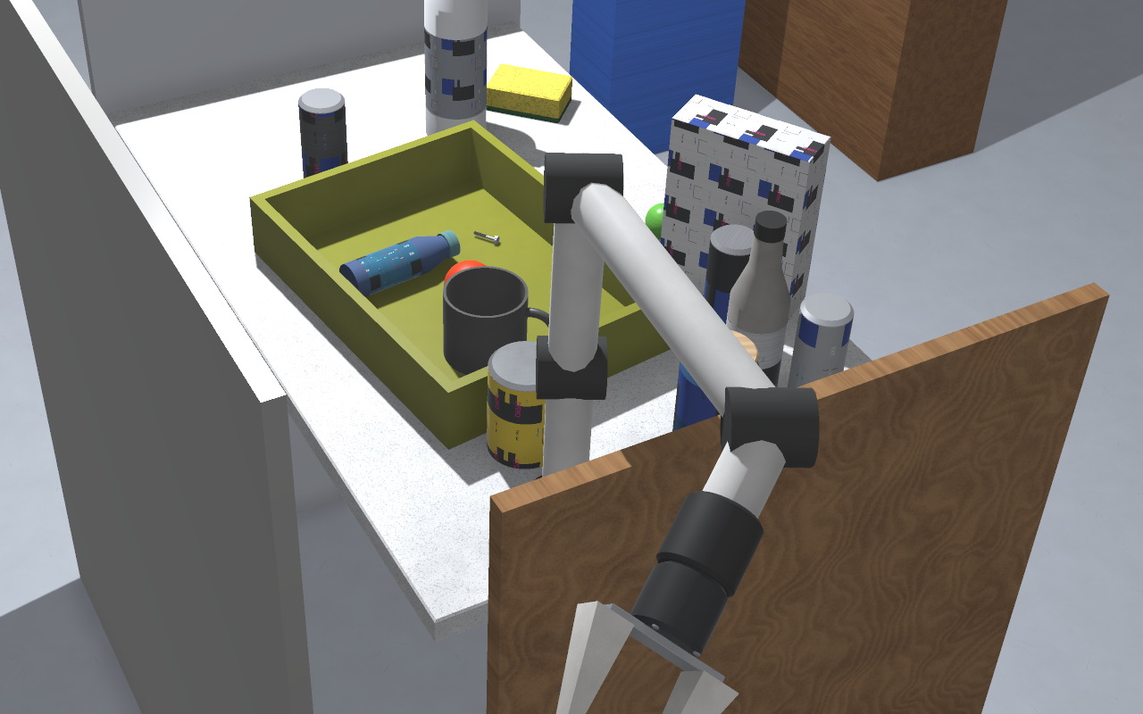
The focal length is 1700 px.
* **the can near (821, 338) distance from viewpoint (m):** 1.7
* **the spot at (770, 39) vs the box near (739, 184) closest:** box near (739, 184)
* **estimated depth of the spot at (437, 163) (m):** 2.0
* **the bottle near (399, 262) z-depth (m):** 1.9
* **the spot at (471, 210) depth (m):** 2.0
* **lens-to-spot at (702, 706) distance (m):** 1.1
